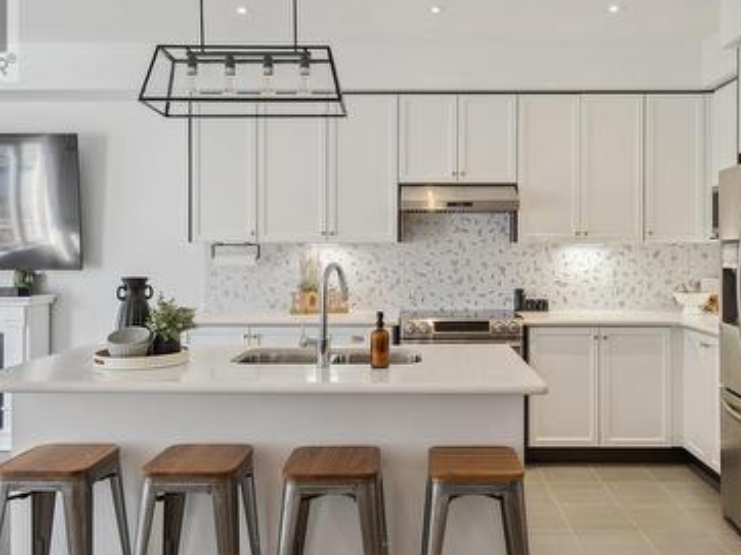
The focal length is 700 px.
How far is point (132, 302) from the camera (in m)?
2.83
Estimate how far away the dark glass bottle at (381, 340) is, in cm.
272.7
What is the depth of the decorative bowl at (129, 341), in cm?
265.2
